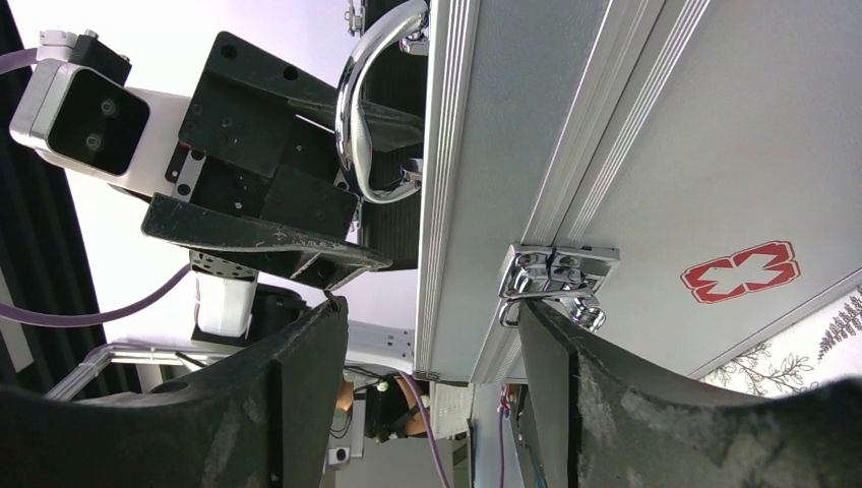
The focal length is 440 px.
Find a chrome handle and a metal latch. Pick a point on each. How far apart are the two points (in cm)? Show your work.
Chrome handle: at (403, 20), depth ≈ 15.3 cm
Metal latch: at (558, 275), depth ≈ 14.4 cm
Gap across the image ≈ 10.2 cm
Depth gap = 15.3 - 14.4 = 0.9 cm
Distance = √(gap across the image² + depth gap²) = √(10.2² + 0.9²) = 10.2 cm
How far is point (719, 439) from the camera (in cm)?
4.8
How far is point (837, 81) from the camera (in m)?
0.094
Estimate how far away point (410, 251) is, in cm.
45.7
